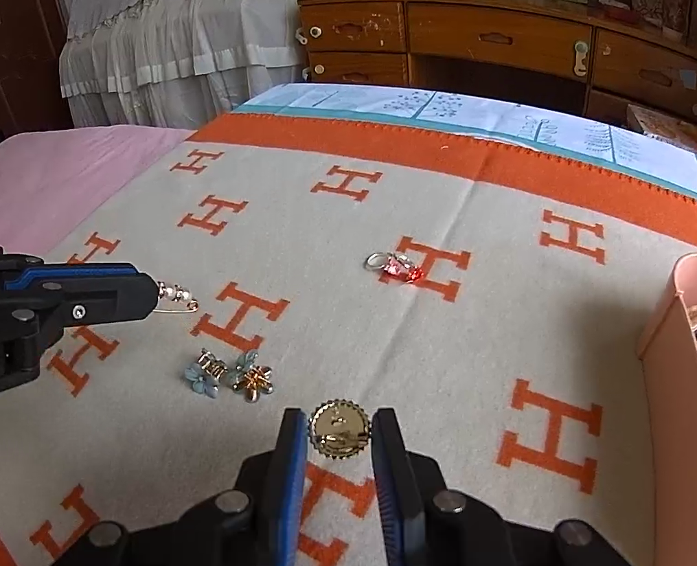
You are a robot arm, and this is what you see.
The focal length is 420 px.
The distance between the lens and the round gold brooch @ column 338, row 429 is 11.9 centimeters.
The real-world distance between the pink tray @ column 673, row 333 and the round gold brooch @ column 338, row 429 is approximately 15.4 centimeters.
The picture puts the red charm @ column 395, row 268 at a depth of 24.4 centimeters.
Measured from the camera, the pink tray @ column 673, row 333 is 14.7 centimeters away.
The z-distance from the camera to the spot at pixel column 112, row 60 is 142.0 centimeters.
The spot at pixel column 115, row 382 is at a depth of 20.6 centimeters.
